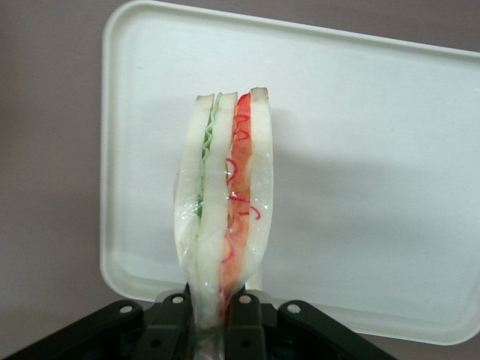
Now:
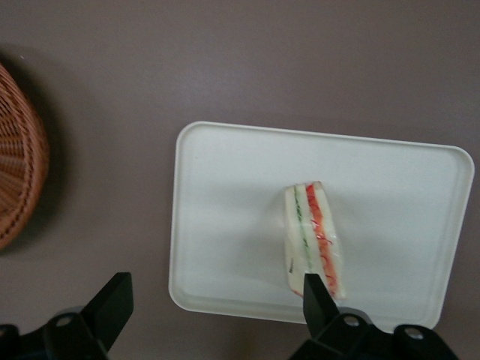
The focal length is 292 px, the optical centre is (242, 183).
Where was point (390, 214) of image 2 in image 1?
[434, 175]
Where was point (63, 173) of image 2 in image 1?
out of view
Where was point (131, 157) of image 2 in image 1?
[36, 62]
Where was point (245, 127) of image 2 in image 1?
[219, 17]
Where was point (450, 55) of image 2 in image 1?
out of view
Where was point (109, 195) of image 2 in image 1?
[6, 124]
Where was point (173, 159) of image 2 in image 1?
[104, 69]
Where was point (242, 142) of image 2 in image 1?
[214, 46]
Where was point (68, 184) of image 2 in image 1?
out of view
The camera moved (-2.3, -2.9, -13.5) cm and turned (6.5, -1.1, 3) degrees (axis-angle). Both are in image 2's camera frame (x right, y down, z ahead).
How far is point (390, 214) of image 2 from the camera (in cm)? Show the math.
Same point in image 1: (434, 175)
Lens distortion: small
Corrected for the turn = (434, 175) rotated by (-6.5, 1.1, -3) degrees = (443, 198)
Shift in x = 443 − 390 = 53 px
Pixels from centre = 443 − 242 = 201 px
Depth = (focal length × move right − pixels from centre × move ahead) ÷ shift = (292 × (-2.3) − 201 × (-13.5)) ÷ 53 = (-671.6 − (-2713.5)) ÷ 53 = 2041.9 ÷ 53 = 38.5 cm
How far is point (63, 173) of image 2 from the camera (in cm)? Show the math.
Same point in image 1: out of view, so can't triangulate
Estimated depth ≈ 39.7 cm
